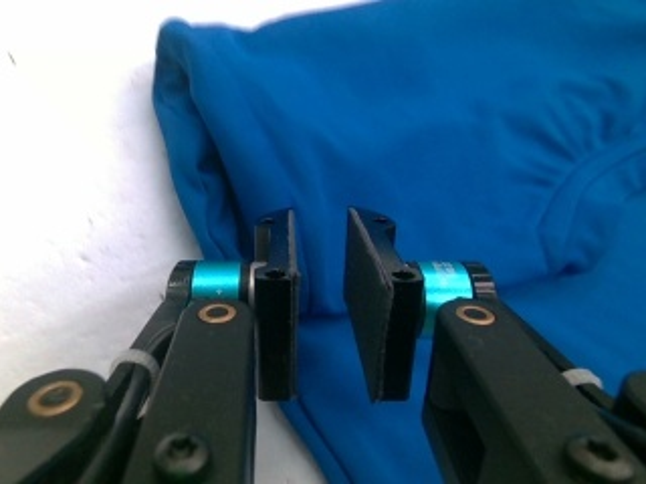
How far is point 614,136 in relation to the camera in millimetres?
206

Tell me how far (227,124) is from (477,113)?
0.108m

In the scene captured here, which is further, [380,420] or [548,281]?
[548,281]

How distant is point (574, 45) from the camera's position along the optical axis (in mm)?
218

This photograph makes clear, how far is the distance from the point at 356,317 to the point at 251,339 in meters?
0.037

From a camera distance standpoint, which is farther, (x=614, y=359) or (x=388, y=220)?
(x=614, y=359)

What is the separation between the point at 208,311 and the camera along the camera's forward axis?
0.228ft

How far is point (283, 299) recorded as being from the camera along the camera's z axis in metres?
0.077

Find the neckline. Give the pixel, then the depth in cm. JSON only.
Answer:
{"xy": [622, 172], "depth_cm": 19.6}

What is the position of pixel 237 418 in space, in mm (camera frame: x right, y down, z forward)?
(-10, 20, 50)

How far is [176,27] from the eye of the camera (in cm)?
11.6

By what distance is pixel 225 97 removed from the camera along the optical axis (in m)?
0.108

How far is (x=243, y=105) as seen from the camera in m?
0.112

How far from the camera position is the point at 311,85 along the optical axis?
0.460ft

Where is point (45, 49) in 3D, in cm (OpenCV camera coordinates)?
(-8.7, -6.1, 12.9)

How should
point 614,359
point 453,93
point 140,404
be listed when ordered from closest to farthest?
point 140,404, point 614,359, point 453,93

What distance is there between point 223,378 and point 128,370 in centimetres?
1.6

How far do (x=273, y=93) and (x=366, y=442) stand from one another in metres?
0.097
